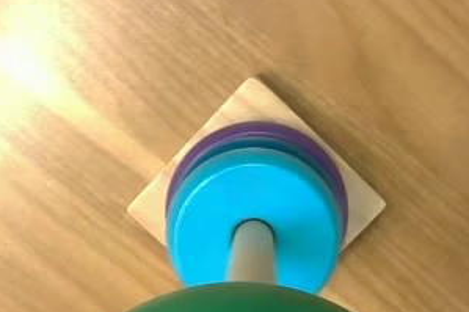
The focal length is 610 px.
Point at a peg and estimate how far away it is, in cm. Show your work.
Pixel: (251, 254)
Endpoints: (231, 251), (275, 251)
Span in the image = 275 - 231 = 44 px
Physical span ≈ 1.3 cm
Distance = focal length × physical span / span in the image = 610 × 1.3 / 44 = 18.0 cm
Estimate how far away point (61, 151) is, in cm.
29.0
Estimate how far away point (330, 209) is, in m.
0.214
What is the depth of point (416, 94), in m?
0.280
